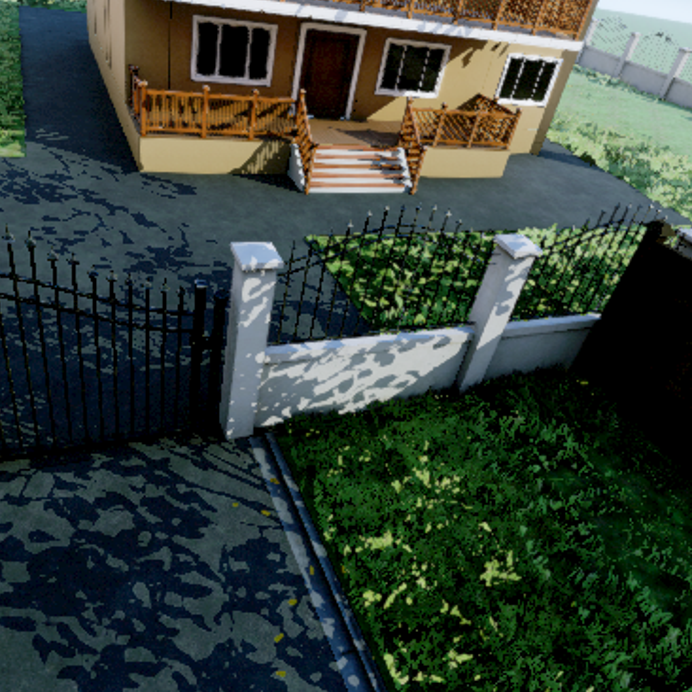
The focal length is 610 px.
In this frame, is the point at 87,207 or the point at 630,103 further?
the point at 630,103

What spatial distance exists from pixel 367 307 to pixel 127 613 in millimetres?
6431

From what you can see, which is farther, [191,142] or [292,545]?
[191,142]

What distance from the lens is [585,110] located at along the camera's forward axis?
85.3ft

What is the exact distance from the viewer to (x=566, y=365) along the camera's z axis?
31.7ft

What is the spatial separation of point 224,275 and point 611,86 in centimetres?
3024

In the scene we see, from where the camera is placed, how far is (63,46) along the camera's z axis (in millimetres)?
20124

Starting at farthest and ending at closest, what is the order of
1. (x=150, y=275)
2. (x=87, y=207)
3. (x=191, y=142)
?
(x=191, y=142), (x=87, y=207), (x=150, y=275)

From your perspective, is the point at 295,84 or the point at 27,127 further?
the point at 295,84

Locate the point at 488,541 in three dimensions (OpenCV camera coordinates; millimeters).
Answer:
(1568, 2173, 6822)

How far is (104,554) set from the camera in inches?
229

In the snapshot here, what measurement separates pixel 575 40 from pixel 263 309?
12384 millimetres

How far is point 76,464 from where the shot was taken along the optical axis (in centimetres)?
658

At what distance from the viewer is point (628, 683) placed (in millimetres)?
5700

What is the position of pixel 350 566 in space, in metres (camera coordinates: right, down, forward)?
(0.03, 2.22, 6.12)

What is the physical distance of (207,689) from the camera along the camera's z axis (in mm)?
5056

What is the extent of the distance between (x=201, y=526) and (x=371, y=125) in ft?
42.8

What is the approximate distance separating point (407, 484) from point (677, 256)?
457 centimetres

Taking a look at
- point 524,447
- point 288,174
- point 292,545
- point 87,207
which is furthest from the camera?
point 288,174

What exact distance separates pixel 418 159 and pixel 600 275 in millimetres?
5008

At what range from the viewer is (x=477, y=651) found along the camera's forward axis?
5912 mm

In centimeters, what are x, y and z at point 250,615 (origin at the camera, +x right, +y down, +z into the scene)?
(-91, 253, 565)

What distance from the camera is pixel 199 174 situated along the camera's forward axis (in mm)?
13646
